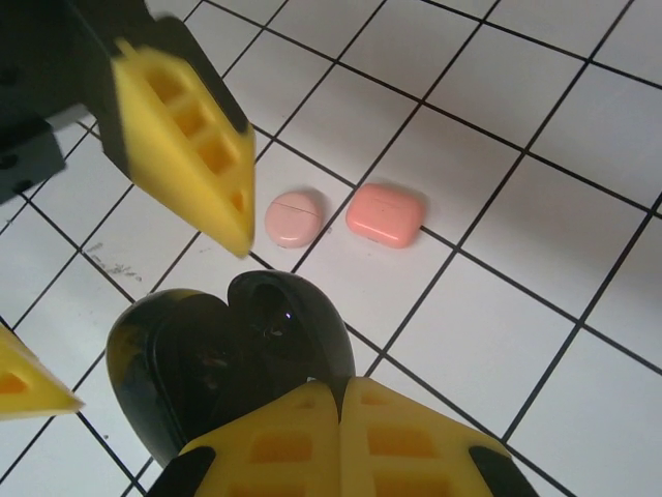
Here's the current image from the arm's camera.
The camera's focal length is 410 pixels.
grip width for the round pale pink case located at (293, 220):
0.048 m
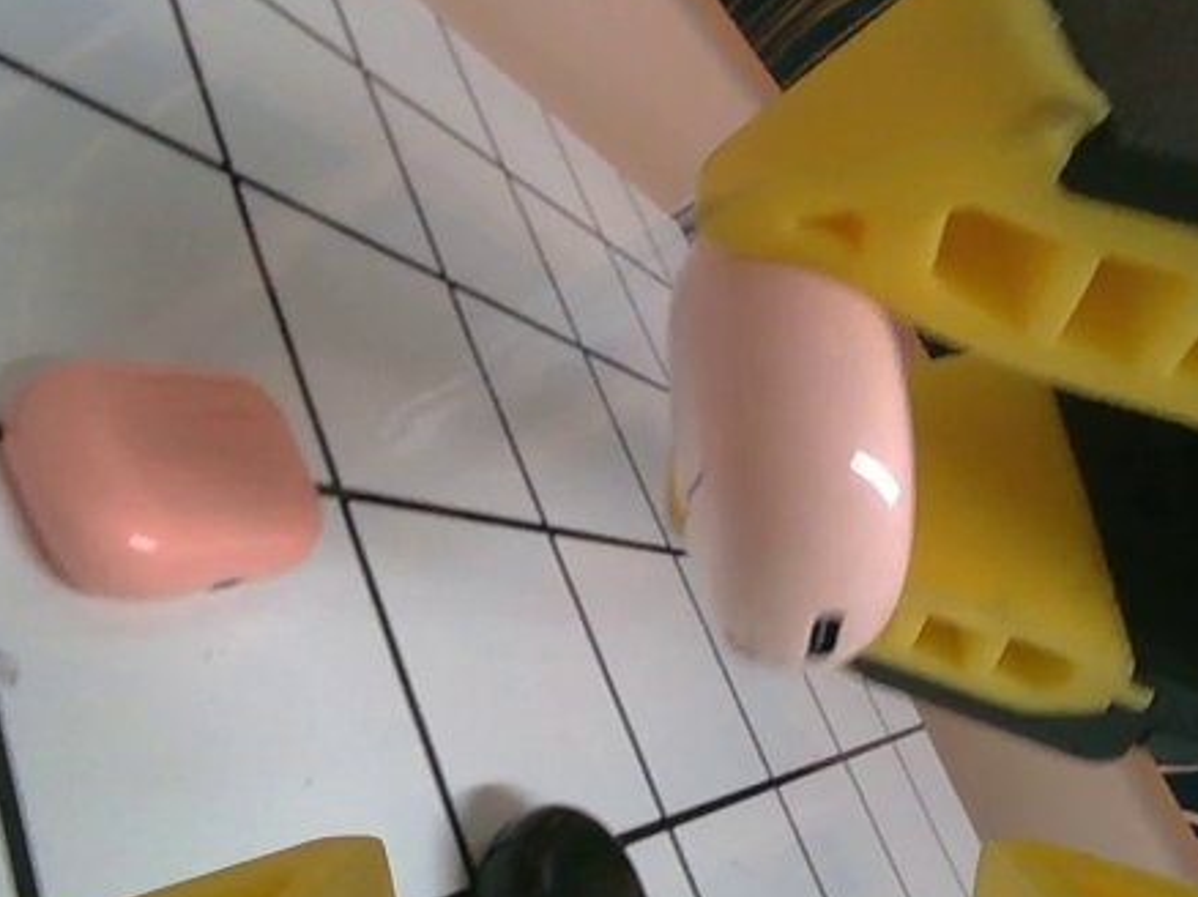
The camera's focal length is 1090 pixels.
grip width for the pink charging case located at (160, 477):
0.057 m
